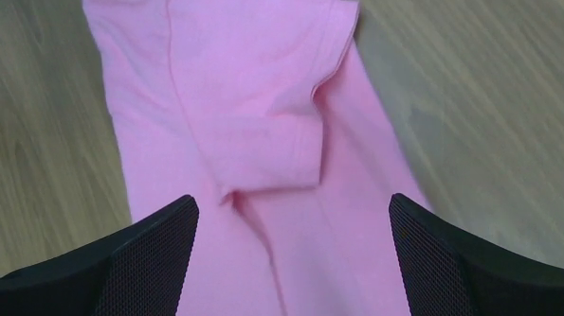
(1) Are my fingertips within 9.3 centimeters of the pink cloth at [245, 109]? Answer in JSON.
Solution: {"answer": false}
